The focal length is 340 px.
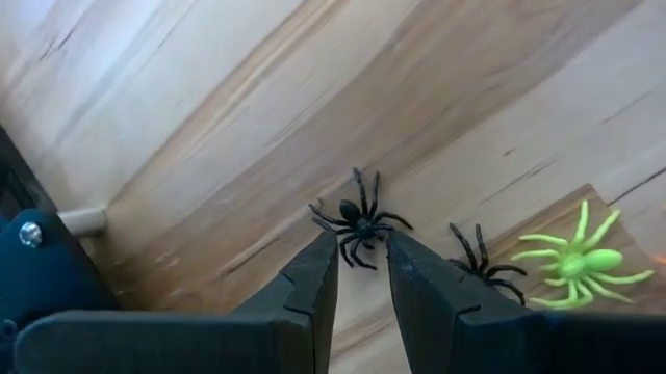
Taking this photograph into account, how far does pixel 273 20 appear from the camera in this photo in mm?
113

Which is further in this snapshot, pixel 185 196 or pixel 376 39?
pixel 185 196

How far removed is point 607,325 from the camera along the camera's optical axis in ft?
0.12

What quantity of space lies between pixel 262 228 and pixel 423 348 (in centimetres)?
7.1

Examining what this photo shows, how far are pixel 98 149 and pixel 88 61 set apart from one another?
0.117 ft

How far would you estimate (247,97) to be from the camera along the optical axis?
0.12 metres

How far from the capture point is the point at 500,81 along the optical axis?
0.318 feet

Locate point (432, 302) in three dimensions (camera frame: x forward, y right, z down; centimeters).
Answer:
(7.1, 2.1, 2.4)

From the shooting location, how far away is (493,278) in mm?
105

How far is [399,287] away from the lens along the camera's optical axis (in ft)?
0.30

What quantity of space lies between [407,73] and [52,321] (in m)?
0.10

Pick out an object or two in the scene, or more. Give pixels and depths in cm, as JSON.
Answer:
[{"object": "black spider trinket", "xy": [358, 220], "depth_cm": 11.5}, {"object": "light green spider", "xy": [578, 259], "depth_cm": 9.7}]

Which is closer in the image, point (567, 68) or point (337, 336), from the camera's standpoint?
point (567, 68)

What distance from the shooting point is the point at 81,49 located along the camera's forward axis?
0.14 meters

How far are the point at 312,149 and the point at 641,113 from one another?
9.4 centimetres

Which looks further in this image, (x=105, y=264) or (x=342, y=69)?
(x=105, y=264)

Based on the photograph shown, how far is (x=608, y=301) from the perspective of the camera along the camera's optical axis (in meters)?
0.10

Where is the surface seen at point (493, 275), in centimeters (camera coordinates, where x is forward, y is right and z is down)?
(10.5, 5.0, 2.7)
